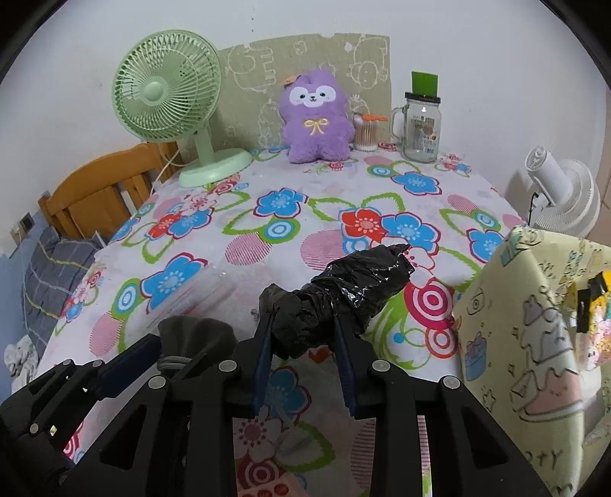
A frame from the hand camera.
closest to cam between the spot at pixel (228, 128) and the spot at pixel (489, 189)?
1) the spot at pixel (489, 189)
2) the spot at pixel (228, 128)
1

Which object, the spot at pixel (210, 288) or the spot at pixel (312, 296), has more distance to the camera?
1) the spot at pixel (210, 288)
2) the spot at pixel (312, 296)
1

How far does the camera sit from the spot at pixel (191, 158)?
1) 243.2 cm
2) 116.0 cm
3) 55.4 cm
3

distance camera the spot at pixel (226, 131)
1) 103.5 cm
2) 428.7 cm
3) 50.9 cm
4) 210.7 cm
3

